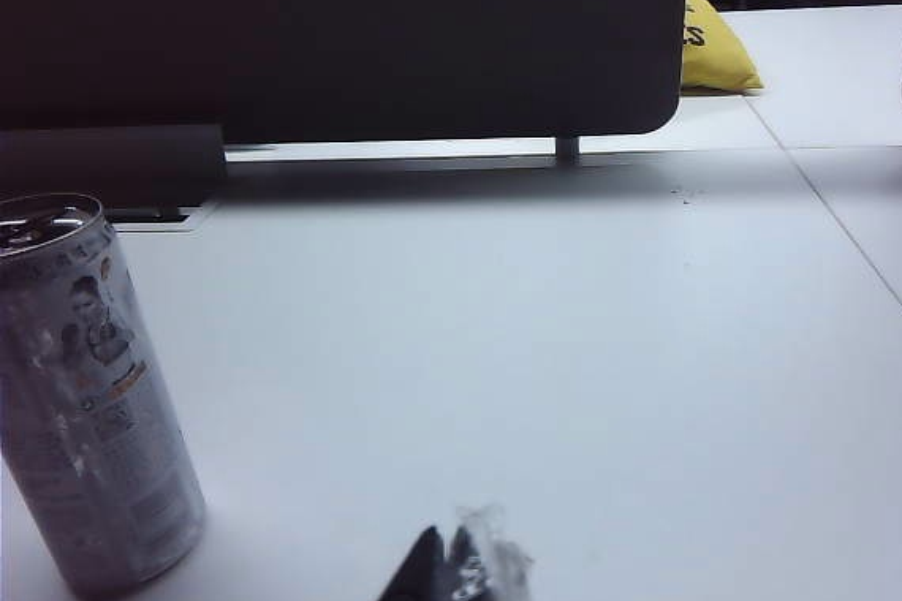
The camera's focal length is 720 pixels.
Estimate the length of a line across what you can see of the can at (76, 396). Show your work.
Physical size ≈ 15.3 cm
Opposite edges: (11, 199), (139, 587)
Size in the image = √((139 - 11)² + (587 - 199)²) = 409 px
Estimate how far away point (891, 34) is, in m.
1.085
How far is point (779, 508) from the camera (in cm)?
30.1
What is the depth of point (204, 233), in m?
0.573
